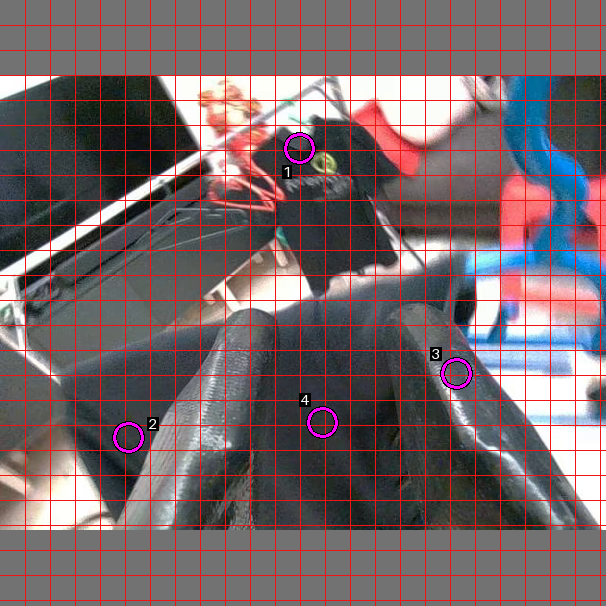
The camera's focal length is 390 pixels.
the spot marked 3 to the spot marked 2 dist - 16.1 cm
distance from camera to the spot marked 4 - 12.1 cm
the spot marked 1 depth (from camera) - 108.5 cm
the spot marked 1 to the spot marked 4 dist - 107.2 cm
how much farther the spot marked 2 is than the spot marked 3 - 10.9 cm
